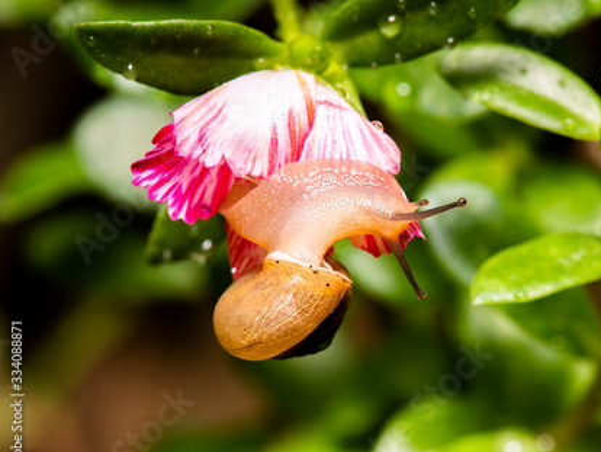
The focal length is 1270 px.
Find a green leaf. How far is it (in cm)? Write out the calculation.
Position in the image: (180, 51)
Endpoints: (82, 44), (283, 57)
Size in the image = sqrt((283 - 82)**2 + (57 - 44)**2) = 201 px
Physical size ~ 2.0 cm
Depth = focal length * physical size / size in the image = 1270 * 2.0 / 201 = 12.6 cm
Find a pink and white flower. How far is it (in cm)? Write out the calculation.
Position in the image: (257, 148)
Endpoints: (132, 166), (385, 134)
Size in the image = sqrt((385 - 132)**2 + (166 - 134)**2) = 255 px
Physical size ~ 2.4 cm
Depth = focal length * physical size / size in the image = 1270 * 2.4 / 255 = 12.0 cm
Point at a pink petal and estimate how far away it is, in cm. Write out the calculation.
Position in the image: (248, 122)
Endpoints: (176, 147), (314, 102)
Size in the image = sqrt((314 - 176)**2 + (147 - 102)**2) = 145 px
Physical size ~ 1.3 cm
Depth = focal length * physical size / size in the image = 1270 * 1.3 / 145 = 11.4 cm
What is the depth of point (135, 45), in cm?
12.1
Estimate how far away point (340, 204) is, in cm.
12.0
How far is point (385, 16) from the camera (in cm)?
12.8
